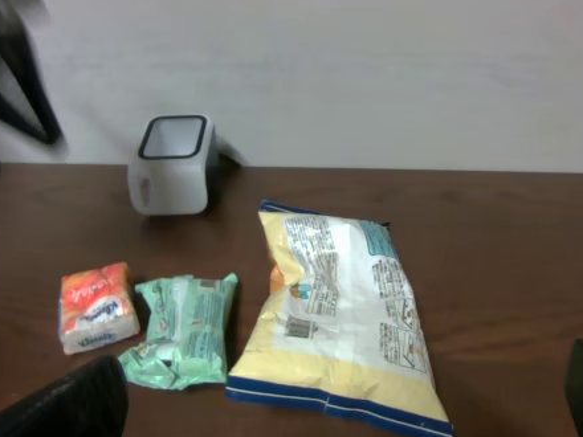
### Along the approach direction, how far must the gripper still advance to reach the bag at pixel column 335, row 356?
Options: 122 millimeters | 87 millimeters | 241 millimeters | 171 millimeters
122 millimeters

### What is the fingertip distance to the green pack?
Options: 214 millimeters | 349 millimeters
214 millimeters

